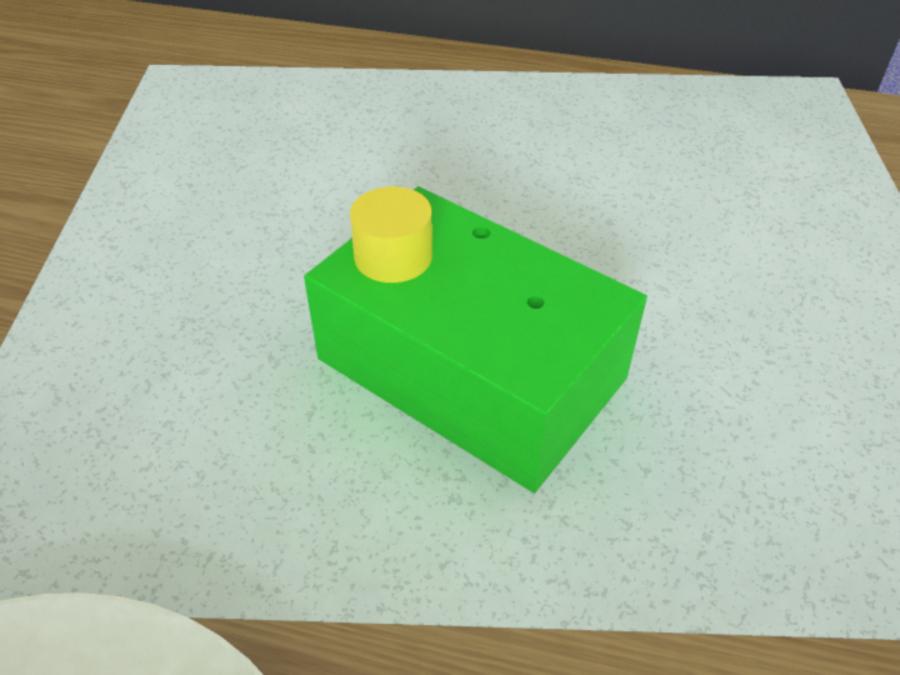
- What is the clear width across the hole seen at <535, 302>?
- 0.8 centimetres.
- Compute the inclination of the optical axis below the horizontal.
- 47 degrees.
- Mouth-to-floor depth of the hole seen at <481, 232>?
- 0.5 centimetres.
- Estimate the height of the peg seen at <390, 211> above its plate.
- 2.7 centimetres.
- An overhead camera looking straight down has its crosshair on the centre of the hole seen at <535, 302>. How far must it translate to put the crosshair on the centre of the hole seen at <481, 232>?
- 5.5 centimetres.
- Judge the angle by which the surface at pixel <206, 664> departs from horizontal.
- 41 degrees.
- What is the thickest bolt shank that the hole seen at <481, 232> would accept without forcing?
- 0.9 centimetres.
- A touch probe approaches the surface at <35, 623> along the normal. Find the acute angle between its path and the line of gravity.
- 44 degrees.
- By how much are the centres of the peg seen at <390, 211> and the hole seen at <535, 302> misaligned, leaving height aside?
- 7.4 centimetres.
